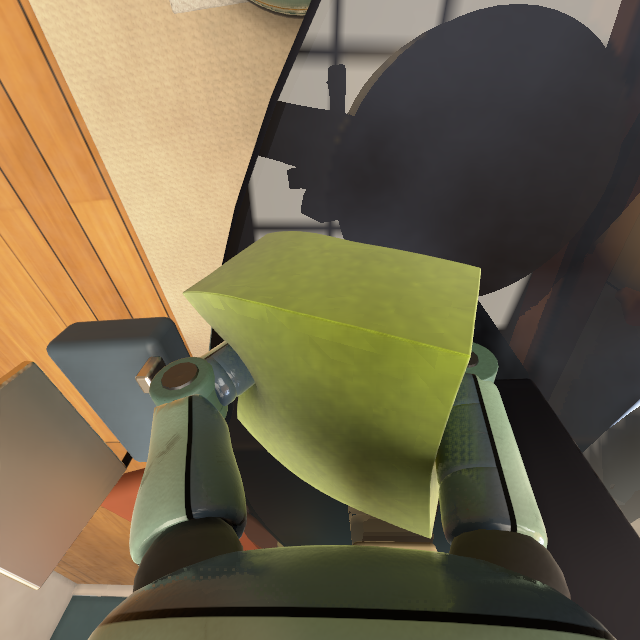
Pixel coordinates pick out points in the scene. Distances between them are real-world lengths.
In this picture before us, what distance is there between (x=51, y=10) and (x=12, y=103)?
256mm

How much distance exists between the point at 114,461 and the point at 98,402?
0.185ft

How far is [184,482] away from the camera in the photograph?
4.4 centimetres

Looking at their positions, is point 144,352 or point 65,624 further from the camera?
point 65,624

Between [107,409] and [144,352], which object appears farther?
[107,409]

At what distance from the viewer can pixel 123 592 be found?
319.6cm

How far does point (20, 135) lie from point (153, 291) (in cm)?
51.2

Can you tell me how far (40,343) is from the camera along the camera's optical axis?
1.259 m

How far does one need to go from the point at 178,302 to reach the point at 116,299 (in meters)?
0.233

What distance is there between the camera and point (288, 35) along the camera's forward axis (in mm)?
669

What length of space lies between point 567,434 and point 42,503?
11.69 inches

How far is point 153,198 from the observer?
0.884 meters

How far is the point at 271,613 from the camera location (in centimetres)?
2.6

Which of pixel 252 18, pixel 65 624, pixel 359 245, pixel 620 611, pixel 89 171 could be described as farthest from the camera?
pixel 65 624

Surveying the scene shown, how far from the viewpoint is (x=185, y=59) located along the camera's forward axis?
2.297 ft

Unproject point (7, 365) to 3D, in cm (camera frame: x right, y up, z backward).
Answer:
(-134.7, -19.6, -134.5)

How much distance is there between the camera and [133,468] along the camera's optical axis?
181.7cm

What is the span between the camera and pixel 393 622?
25 millimetres

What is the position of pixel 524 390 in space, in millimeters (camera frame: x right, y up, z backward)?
(129, -44, -196)

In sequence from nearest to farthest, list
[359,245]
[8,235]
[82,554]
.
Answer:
[359,245] < [8,235] < [82,554]

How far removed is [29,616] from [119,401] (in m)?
4.472

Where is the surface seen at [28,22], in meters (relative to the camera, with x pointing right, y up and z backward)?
(-0.641, 0.655, -0.686)

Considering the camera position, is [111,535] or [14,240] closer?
[14,240]
